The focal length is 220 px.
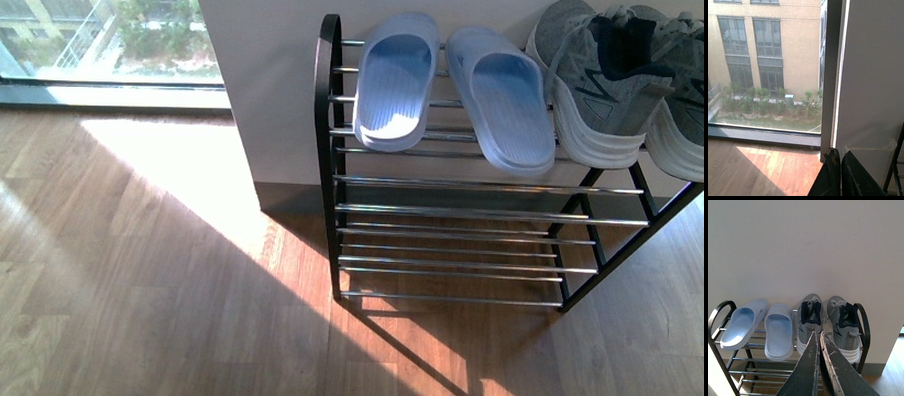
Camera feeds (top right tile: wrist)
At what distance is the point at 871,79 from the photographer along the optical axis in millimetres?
583

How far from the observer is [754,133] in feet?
4.01

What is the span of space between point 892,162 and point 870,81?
0.877 feet

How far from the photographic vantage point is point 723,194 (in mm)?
933

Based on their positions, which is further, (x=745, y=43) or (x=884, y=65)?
(x=745, y=43)

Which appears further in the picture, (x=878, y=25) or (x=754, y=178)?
(x=754, y=178)

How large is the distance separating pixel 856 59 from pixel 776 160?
710 millimetres

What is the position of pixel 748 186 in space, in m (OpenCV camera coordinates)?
(-0.249, 0.383, 0.961)

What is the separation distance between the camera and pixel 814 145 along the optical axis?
1128 mm

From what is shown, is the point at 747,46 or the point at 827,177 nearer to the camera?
the point at 827,177

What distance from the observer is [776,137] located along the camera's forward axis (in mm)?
1190

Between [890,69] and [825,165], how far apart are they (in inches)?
20.87

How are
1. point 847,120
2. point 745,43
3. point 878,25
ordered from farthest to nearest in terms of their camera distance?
point 745,43 → point 847,120 → point 878,25

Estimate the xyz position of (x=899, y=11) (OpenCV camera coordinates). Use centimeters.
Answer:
(21.0, -19.4, 49.4)

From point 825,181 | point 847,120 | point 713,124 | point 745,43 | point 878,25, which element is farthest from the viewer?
point 713,124

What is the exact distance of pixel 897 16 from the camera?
49.9cm

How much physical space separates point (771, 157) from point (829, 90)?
494 mm

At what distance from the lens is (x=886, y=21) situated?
1.672 feet

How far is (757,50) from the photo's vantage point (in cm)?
97.6

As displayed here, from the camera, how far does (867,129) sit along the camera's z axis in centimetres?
65.2

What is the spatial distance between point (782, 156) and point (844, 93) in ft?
2.03

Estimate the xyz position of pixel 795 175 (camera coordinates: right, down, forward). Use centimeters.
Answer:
(-4.9, 35.2, 100.2)

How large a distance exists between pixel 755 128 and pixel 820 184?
3.958 ft
